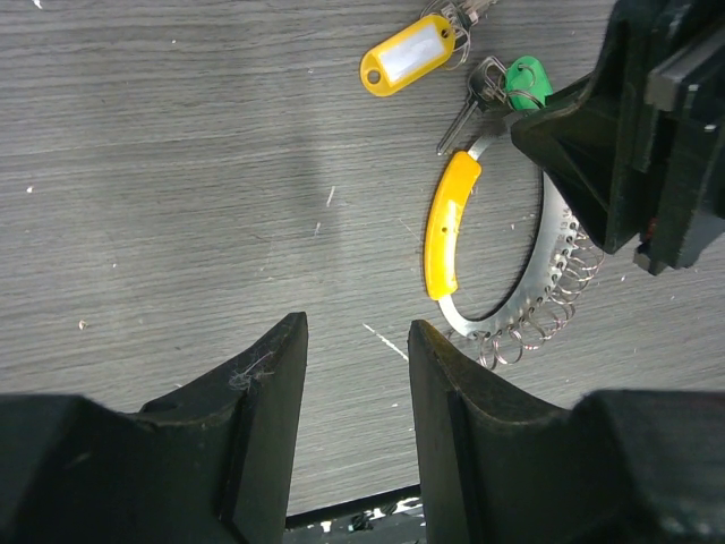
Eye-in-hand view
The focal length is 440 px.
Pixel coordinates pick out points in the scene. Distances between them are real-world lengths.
- Distance, the spot at pixel 614,132 to the spot at pixel 591,383?
- 21.6 cm
- Distance, the spot at pixel 527,228 to the spot at pixel 186,167?
- 18.5 cm
- Distance, the spot at pixel 295,30 to the spot at pixel 131,112?
- 7.9 cm
- Tell me the distance from the viewpoint to the spot at pixel 527,228.
- 25.6 cm
- Relative to the camera, is the spot at pixel 591,383 farther off than the spot at pixel 367,78? Answer yes or no.
- Yes
